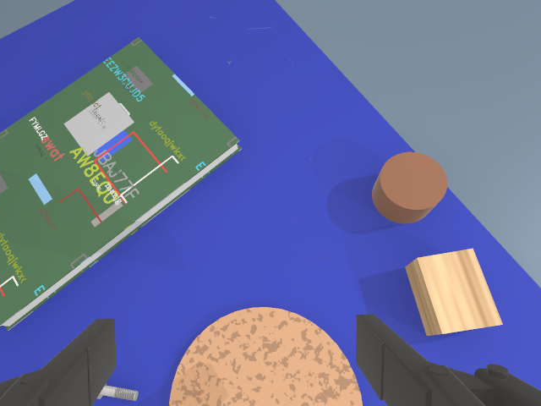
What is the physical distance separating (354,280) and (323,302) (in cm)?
2.2

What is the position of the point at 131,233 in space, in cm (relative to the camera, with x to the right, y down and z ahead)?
(-8.8, 2.0, 23.1)

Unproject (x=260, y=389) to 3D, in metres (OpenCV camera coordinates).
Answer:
(-0.005, 0.096, 0.192)

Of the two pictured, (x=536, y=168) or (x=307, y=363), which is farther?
(x=536, y=168)

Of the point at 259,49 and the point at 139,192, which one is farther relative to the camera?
the point at 259,49

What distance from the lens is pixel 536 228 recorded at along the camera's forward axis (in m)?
0.220

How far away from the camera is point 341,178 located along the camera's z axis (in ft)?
0.779

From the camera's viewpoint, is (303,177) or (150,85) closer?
(303,177)

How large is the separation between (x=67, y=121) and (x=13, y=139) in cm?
4.0

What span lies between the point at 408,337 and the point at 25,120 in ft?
0.932

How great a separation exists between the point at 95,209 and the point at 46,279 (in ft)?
0.162

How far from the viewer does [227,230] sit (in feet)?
0.752

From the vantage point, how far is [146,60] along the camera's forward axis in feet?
0.881

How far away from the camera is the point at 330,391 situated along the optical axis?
191 millimetres

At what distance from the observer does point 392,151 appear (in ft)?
0.794

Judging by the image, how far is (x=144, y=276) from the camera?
8.72 inches

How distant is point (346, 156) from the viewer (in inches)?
9.55
